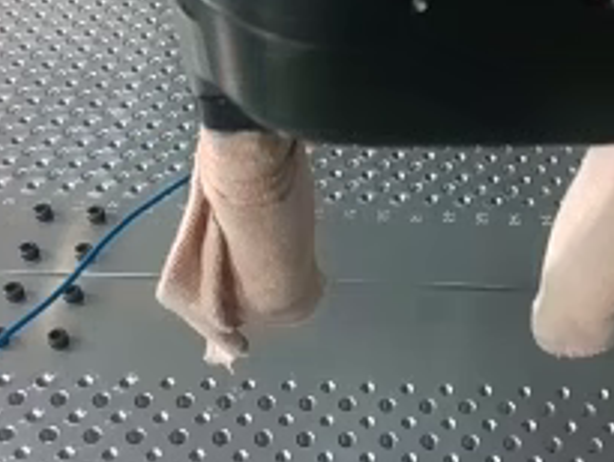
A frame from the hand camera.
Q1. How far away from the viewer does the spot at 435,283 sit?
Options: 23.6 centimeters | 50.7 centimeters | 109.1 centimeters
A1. 50.7 centimeters

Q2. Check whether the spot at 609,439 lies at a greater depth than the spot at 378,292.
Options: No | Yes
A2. No

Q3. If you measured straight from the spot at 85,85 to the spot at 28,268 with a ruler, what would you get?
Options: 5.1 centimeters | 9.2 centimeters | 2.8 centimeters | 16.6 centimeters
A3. 16.6 centimeters

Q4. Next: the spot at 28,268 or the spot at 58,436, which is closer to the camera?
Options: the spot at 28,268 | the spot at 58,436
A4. the spot at 58,436

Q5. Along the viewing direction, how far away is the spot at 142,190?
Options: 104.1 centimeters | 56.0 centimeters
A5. 56.0 centimeters

